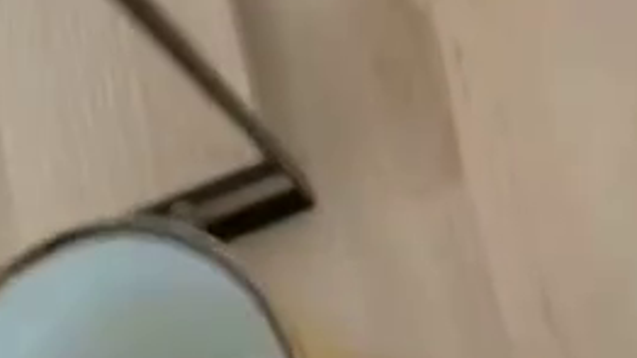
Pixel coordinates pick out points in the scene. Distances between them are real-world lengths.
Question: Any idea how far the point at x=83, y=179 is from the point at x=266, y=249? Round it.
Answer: It comes to 0.07 meters.

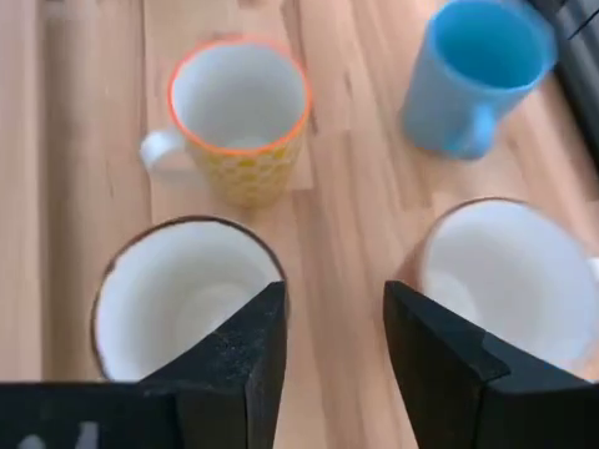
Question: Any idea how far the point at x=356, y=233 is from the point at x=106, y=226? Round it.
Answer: It comes to 0.20 meters.

